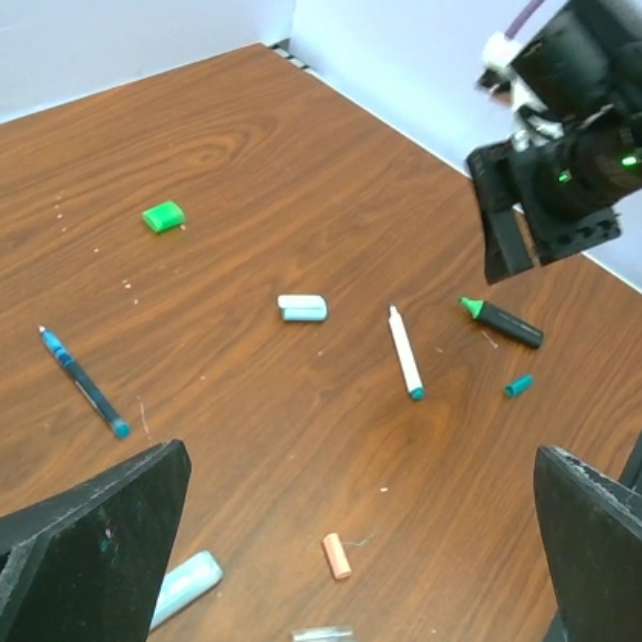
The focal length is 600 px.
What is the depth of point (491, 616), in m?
0.440
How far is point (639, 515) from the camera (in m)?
0.097
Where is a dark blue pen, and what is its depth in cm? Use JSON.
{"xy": [85, 382], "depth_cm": 45.5}
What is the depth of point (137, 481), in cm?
11.8
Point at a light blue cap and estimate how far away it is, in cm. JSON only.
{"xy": [186, 586], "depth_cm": 38.3}
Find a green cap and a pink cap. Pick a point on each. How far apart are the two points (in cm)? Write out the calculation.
Green cap: at (163, 216), depth ≈ 57.4 cm
Pink cap: at (334, 555), depth ≈ 42.7 cm
Difference in the image plane ≈ 33.1 cm
Depth difference = 57.4 - 42.7 = 14.7 cm
Straight-line distance = √(difference in the image plane² + depth difference²) = √(33.1² + 14.7²) = 36.2 cm
